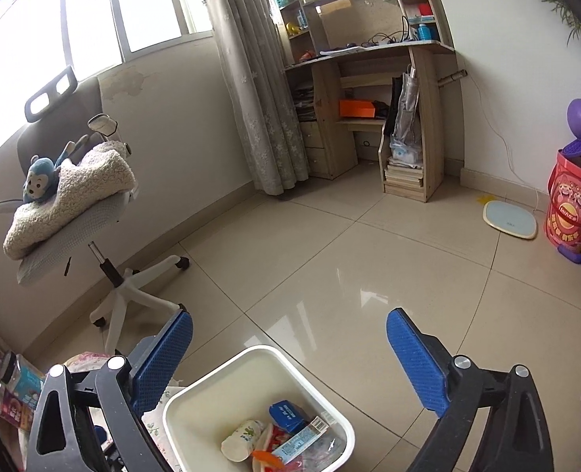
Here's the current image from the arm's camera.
> How far from the surface at 137,300 is the surface at 206,199? Reply in plain English.
Looks like 74.3 centimeters.
> What's the camera's distance to the surface at 179,337? Reply in plain English.
I'd estimate 8.7 centimeters.
> Going by depth from the camera, is the surface at 365,277 the nearer one relative to the surface at 165,79?
Yep.
> Estimate how far from the lens the surface at 332,446 is. Reply in plain English.
That's 31.7 centimeters.
> Which one's further back, the surface at 206,199 or the surface at 137,300? Reply in plain English.
The surface at 206,199 is deeper.
> Quick one: depth of the surface at 428,215? Reply in plain English.
The depth is 90.8 centimeters.
> Estimate the real-world distance between the surface at 179,337 and the surface at 332,446. Reply in plain English.
Estimated: 42.8 centimeters.
